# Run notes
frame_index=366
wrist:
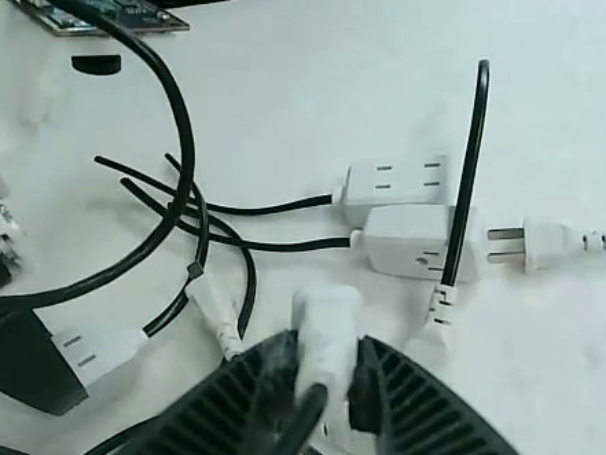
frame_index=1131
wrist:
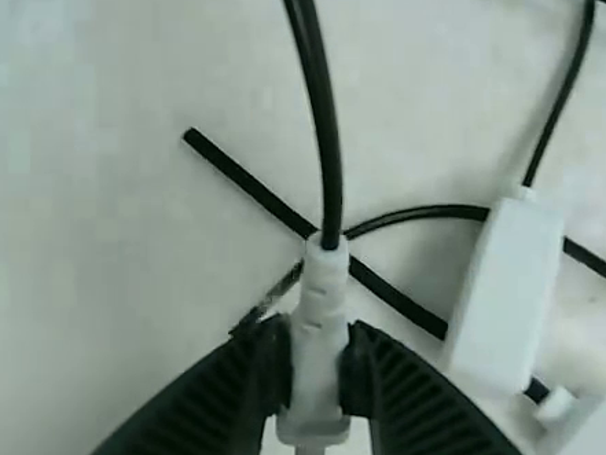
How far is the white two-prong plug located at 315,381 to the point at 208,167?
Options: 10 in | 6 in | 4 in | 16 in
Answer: 4 in
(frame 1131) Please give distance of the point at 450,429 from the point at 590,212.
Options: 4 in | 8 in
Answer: 4 in
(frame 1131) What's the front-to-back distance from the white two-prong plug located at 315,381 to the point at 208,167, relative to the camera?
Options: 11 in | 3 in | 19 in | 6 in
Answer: 3 in
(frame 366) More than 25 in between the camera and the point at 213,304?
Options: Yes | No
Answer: No
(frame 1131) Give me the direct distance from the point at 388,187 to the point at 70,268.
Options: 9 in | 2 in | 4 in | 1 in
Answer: 4 in
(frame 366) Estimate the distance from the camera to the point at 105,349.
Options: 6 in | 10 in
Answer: 10 in
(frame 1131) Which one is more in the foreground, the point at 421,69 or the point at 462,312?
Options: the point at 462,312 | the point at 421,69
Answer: the point at 462,312
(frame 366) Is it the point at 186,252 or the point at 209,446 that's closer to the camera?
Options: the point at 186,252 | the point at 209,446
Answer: the point at 209,446
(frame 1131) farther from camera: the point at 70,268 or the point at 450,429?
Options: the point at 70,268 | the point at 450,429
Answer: the point at 70,268
